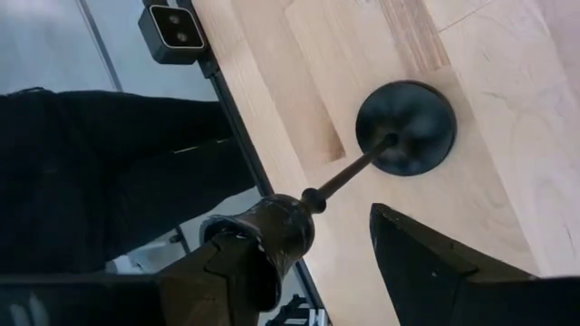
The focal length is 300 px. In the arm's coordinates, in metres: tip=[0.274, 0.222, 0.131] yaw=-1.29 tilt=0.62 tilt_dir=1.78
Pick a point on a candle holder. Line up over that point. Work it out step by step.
Candle holder: at (404, 129)
Spot straight below the gripper: (408, 146)
Gap right in the image ≈ -0.004 m
Gap up in the image ≈ 0.012 m
Image right, in the arm's axes = (cos(yaw), sin(yaw)) = (cos(-1.29), sin(-1.29)) = (0.277, -0.961)
Image up, in the arm's axes = (-sin(yaw), cos(yaw)) = (0.961, 0.277)
Move = gap right · image right + gap up · image up = -0.004 · (0.277, -0.961) + 0.012 · (0.961, 0.277) = (0.010, 0.007) m
Goal = tip + move = (0.274, 0.222) + (0.010, 0.007) = (0.284, 0.229) m
Length of the move = √(0.010² + 0.007²) = 0.012 m
Already lined up (within 0.02 m)? 0.012 < 0.02, so yes
